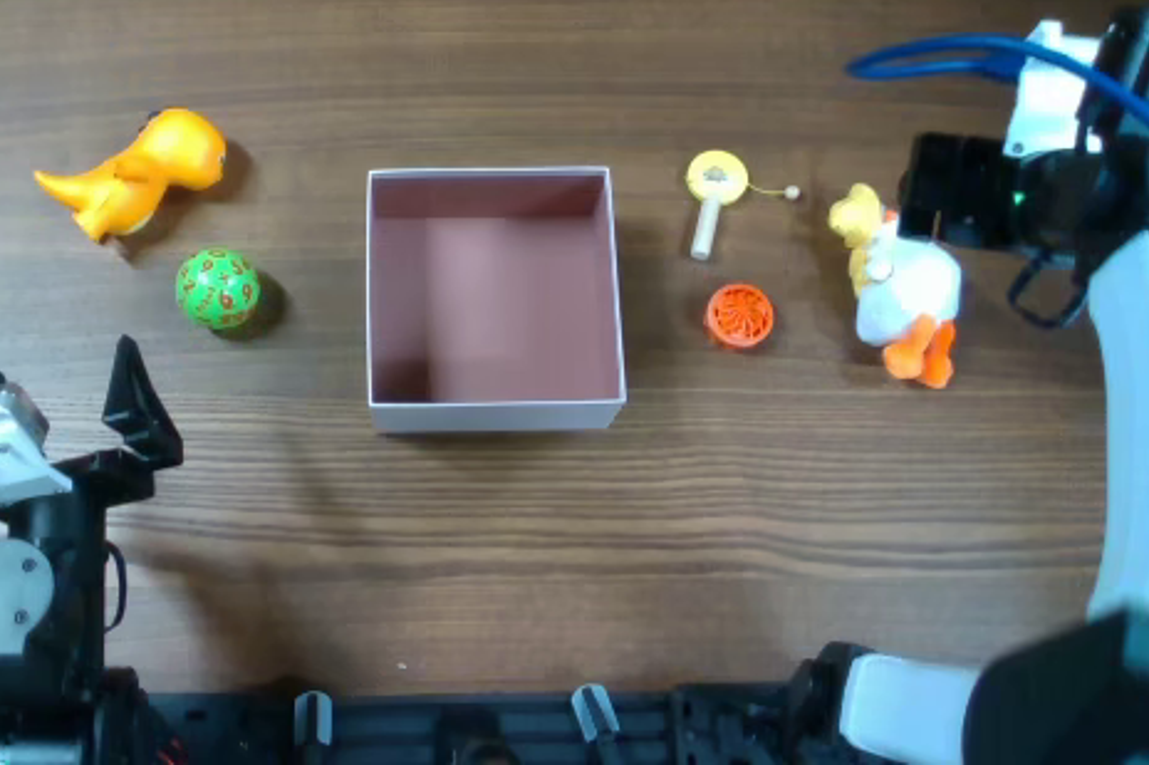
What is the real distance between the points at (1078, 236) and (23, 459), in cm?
59.2
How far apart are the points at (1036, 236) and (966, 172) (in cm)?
6.7
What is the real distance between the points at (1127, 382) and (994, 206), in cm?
21.2
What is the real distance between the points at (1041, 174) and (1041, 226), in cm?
3.5
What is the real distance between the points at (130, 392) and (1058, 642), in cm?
50.7
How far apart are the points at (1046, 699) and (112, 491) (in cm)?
51.9
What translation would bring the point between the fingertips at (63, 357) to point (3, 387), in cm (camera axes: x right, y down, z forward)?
-4.3, 2.0, 0.9
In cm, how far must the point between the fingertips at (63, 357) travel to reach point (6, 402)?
5.2
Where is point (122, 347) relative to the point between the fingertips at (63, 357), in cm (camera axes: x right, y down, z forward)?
4.6, -0.7, -2.4
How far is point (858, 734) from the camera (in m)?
0.657
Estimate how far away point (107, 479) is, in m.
0.694
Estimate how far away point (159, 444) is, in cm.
70.8
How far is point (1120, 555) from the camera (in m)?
0.450
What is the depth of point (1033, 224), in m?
0.622
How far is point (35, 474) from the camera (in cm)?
68.5
